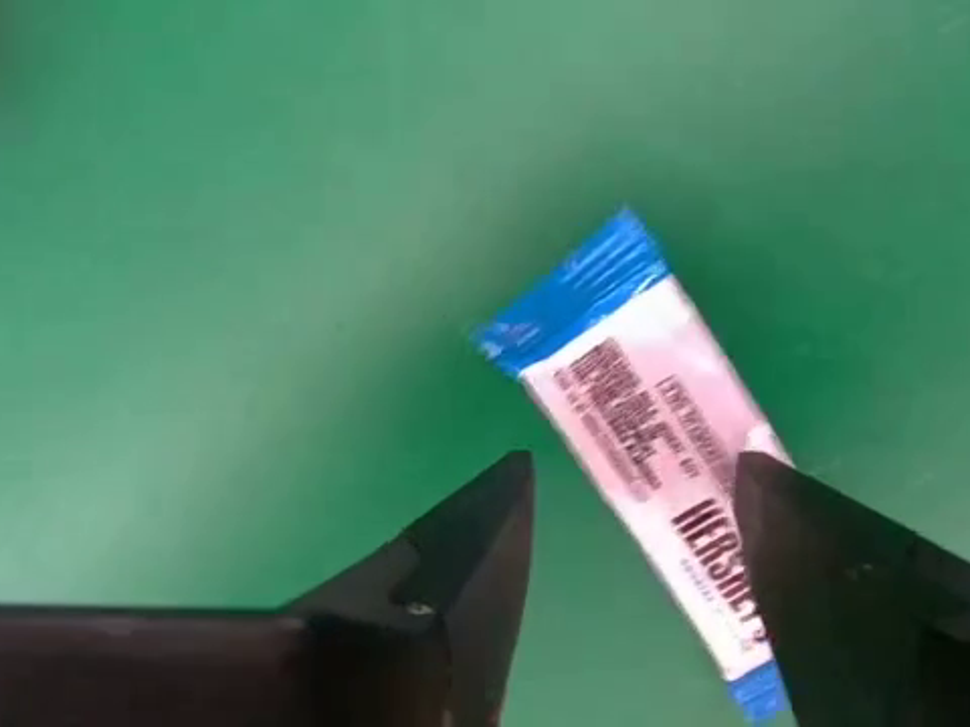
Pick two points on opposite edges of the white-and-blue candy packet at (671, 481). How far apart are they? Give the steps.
True size ~ 3.0 cm
Opposite edges: (620, 519), (763, 417)
Size in the image = sqrt((763 - 620)**2 + (519 - 417)**2) = 176 px
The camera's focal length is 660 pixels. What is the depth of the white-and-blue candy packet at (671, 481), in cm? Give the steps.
Depth = focal length * true size / size in the image = 660 * 3.0 / 176 = 11.2 cm
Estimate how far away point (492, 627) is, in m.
0.079
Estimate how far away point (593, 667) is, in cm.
12.8
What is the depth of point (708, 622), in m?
0.119
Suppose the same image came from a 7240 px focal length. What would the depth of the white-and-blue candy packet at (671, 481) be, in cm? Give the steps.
Depth = focal length * true size / size in the image = 7240 * 3.0 / 176 = 123.4 cm
